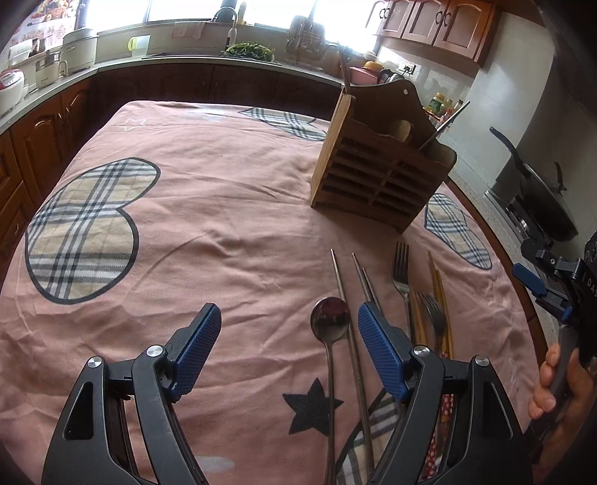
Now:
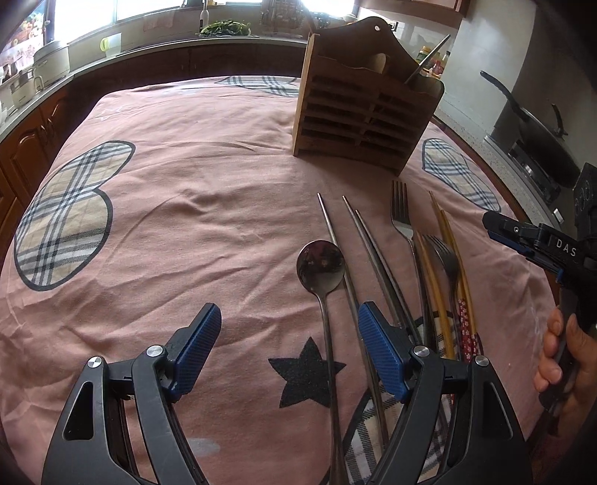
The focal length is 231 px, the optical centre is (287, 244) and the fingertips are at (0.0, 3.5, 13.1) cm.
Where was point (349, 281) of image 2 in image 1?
[352, 332]
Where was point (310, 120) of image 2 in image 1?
[332, 177]
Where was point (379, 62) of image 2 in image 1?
[403, 129]
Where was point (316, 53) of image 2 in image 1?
[350, 117]
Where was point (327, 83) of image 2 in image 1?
[353, 146]
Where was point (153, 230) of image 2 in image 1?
[180, 266]
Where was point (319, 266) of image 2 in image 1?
[330, 321]
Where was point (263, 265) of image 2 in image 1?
[282, 314]
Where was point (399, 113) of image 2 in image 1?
[412, 180]
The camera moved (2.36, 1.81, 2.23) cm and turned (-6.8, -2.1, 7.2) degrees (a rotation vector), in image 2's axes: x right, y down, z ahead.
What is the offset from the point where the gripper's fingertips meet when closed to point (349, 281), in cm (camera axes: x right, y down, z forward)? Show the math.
In image 1: (352, 332)
Lens distortion: too large to triangulate
Estimated depth ≈ 15.6 cm
Right of the camera ≈ 4.3 cm
Down from the camera ≈ 2.6 cm
Offset = (right, down, depth) − fingertips = (4.3, 2.6, 15.6) − (0.0, 3.5, 13.1) = (4.3, -0.9, 2.5) cm
Between the fingers? no
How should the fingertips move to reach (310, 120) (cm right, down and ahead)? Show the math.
In image 1: (332, 177)
Lens distortion: significant, but it mostly cancels in the depth
Corrected for the turn = (332, 177) rotated by (6.8, 2.1, -7.2) degrees = (332, 139)
Disparity in x = 332 − 310 = 22 px
Pixels from centre = 332 − 287 = 45 px
Depth = (focal length × move right − pixels from centre × move ahead) ÷ disparity = (231 × 2.36 − 45 × 2.23) ÷ 22 = (545.16 − 100.35) ÷ 22 = 444.81 ÷ 22 = 20.2 cm
Right of the camera ≈ 2.3 cm
Down from the camera ≈ -12.2 cm
Offset = (right, down, depth) − fingertips = (2.3, -12.2, 20.2) − (0.0, 3.5, 13.1) = (2.3, -15.7, 7.1) cm
Between the fingers? no
